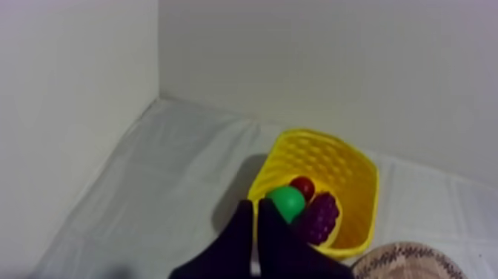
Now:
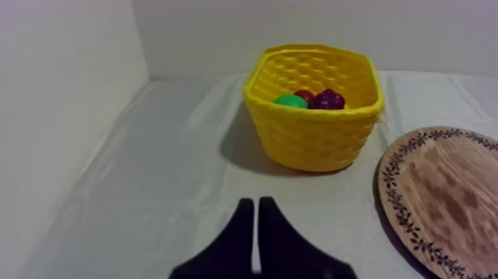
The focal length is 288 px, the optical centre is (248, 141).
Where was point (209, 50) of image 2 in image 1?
[226, 86]
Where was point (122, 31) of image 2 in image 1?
[141, 46]
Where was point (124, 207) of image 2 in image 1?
[119, 255]
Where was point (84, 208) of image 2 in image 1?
[79, 242]
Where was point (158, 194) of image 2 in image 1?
[152, 251]
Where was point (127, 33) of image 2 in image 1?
[145, 46]
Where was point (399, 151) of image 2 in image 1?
[370, 265]
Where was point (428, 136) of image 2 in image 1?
[402, 252]
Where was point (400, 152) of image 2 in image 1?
[370, 265]
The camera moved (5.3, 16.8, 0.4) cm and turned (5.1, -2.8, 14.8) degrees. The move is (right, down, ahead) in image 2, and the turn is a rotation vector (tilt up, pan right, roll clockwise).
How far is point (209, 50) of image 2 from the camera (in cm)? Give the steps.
Same point in image 1: (226, 86)
Lens distortion: too large to triangulate
Depth by eye ~ 68.5 cm
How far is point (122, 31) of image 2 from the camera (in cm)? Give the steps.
Same point in image 1: (141, 46)
Lens distortion: too large to triangulate
Depth by eye ~ 60.6 cm
